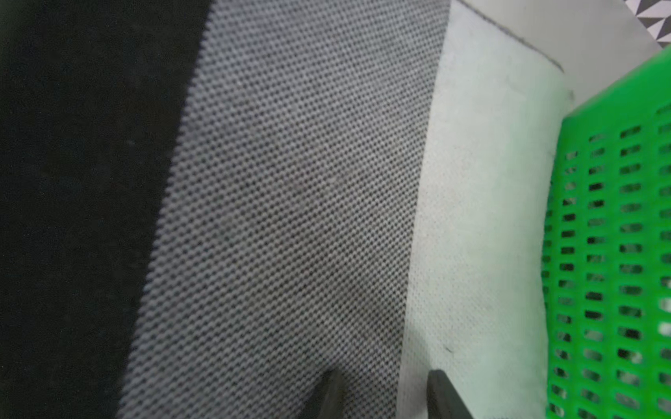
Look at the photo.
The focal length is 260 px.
Question: Who's farther from the camera here, the point at x=74, y=195 or the point at x=530, y=140?
Answer: The point at x=530, y=140

Question: Is the separation between the point at x=50, y=361 and the camera under 3 centimeters?
Answer: No

Question: I need to know if the point at x=386, y=83 is closer than 7 centimeters to the camera.
Answer: No

Question: depth from camera for the point at x=162, y=342
Answer: Roughly 7.9 centimeters

Question: Along the viewing direction, how far away is the point at x=155, y=338?
Answer: Roughly 7.9 centimeters

Question: How much distance separates the camera from the point at x=260, y=202?
Answer: Roughly 8.7 centimeters

